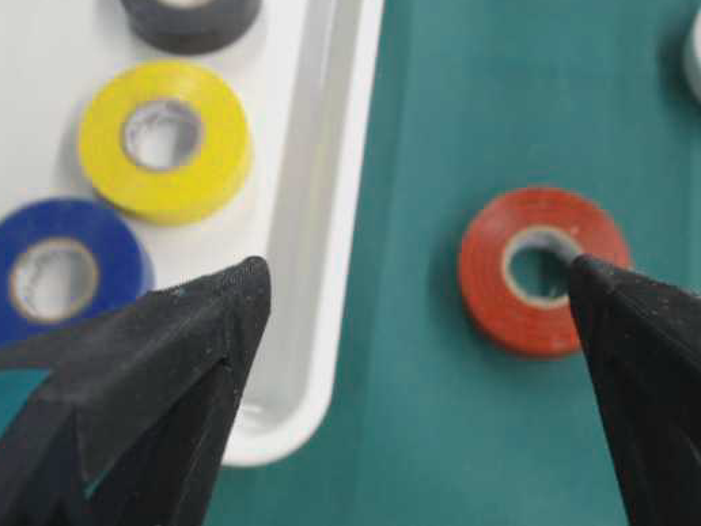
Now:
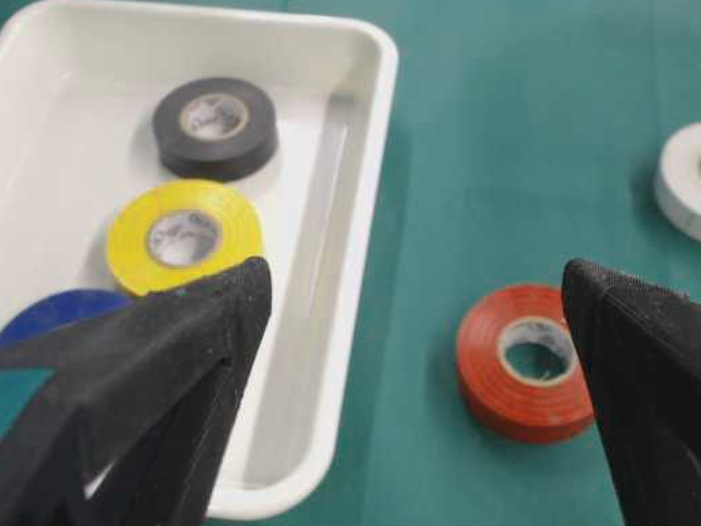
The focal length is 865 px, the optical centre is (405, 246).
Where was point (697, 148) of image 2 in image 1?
out of view
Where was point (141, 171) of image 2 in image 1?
[110, 43]
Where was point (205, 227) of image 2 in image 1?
[185, 116]
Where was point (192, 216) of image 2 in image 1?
[169, 105]
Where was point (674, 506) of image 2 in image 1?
on the gripper
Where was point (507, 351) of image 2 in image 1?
[512, 263]
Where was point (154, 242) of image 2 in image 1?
[130, 137]
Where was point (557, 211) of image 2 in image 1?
[574, 87]
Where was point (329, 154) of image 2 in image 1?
[319, 14]
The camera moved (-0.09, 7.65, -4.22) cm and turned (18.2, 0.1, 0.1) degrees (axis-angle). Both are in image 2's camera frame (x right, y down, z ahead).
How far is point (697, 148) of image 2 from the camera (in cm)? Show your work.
Same point in image 1: out of view, so can't triangulate
Estimated depth ≈ 47.2 cm
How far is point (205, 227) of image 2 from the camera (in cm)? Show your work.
Same point in image 1: (185, 116)
Lens distortion: small
With the camera's turn undone = (185, 116) rotated by (-18.2, -0.1, -0.1) degrees = (183, 394)
Shift in y = 394 - 227 = 167 px
Pixels from centre = 394 - 246 = 148 px
Depth = (focal length × move down - pixels from centre × move ahead) / shift = (865 × 7.65 - 148 × (-4.22)) / 167 = (6617.25 - (-624.56)) / 167 = 7241.81 / 167 = 43.4 cm
